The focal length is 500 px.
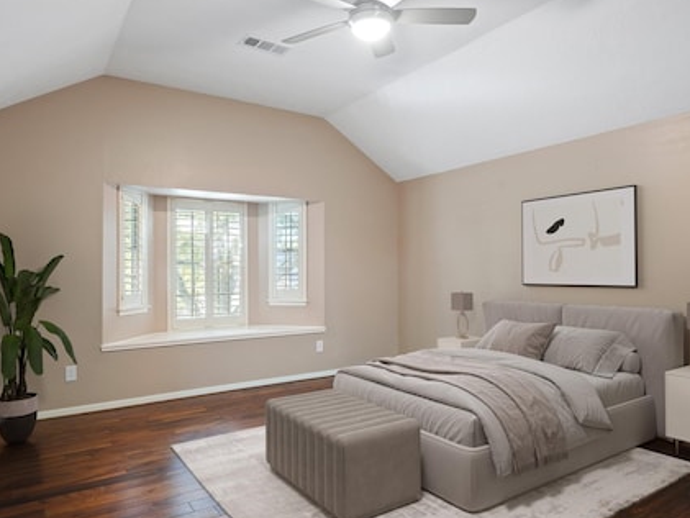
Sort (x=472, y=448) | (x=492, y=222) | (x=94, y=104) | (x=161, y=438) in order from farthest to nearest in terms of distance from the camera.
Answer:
(x=492, y=222), (x=94, y=104), (x=161, y=438), (x=472, y=448)

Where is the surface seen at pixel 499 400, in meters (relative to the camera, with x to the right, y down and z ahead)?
(0.89, 0.82, 2.91)

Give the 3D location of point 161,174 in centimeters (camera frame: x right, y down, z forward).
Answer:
(-186, -86, 498)

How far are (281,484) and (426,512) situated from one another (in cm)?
91

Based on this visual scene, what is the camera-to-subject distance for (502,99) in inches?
180

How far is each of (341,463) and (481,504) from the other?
0.80 meters

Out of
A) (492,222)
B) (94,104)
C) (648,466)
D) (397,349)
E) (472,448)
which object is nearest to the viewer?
(472,448)

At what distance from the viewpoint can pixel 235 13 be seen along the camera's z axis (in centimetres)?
347

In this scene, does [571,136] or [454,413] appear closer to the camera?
[454,413]

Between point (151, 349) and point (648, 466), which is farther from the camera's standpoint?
point (151, 349)

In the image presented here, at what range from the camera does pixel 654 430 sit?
12.6 feet

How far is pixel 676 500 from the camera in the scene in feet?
9.35

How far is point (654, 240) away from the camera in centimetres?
410

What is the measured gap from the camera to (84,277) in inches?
179

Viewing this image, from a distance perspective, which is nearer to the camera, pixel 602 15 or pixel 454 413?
pixel 454 413

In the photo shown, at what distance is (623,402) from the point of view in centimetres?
365

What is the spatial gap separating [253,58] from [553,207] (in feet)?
10.3

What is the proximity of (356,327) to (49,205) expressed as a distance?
3657 mm

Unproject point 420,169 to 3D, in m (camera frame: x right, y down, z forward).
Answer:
(0.94, -1.13, 6.23)

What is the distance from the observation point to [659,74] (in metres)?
3.71

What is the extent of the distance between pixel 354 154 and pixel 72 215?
132 inches

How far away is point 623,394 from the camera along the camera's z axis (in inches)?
144

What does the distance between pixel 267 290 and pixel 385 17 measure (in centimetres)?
404
